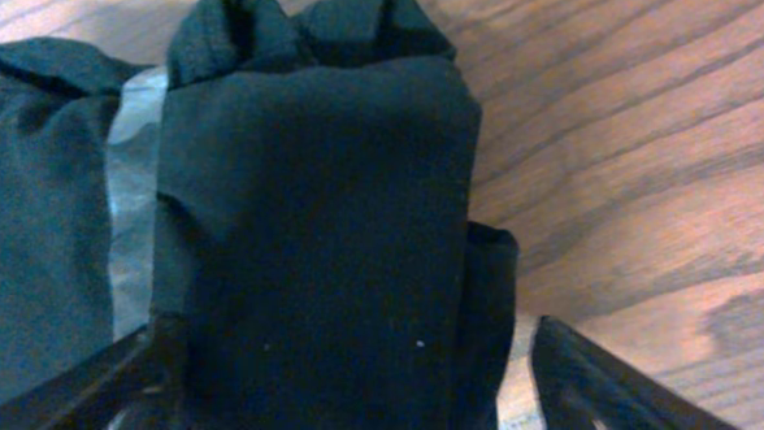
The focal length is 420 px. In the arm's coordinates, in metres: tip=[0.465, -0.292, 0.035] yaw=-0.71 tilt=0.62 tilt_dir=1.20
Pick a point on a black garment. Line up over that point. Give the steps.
Black garment: at (324, 253)
Going straight down, the gripper lands at: (357, 349)
Error right in the image ≈ -0.007 m
Error up in the image ≈ 0.022 m
Image right, in the arm's axes = (cos(yaw), sin(yaw)) = (cos(-0.71), sin(-0.71)) = (0.758, -0.652)
Image up, in the arm's axes = (-sin(yaw), cos(yaw)) = (0.652, 0.758)
Move = error right × image right + error up × image up = -0.007 × (0.758, -0.652) + 0.022 × (0.652, 0.758) = (0.009, 0.021) m
Target = tip + move = (0.465, -0.292) + (0.009, 0.021) = (0.474, -0.271) m
Distance to move = √(0.009² + 0.021²) = 0.023 m
Lined up before the move (within 0.02 m)? 0.023 ≥ 0.02, so no
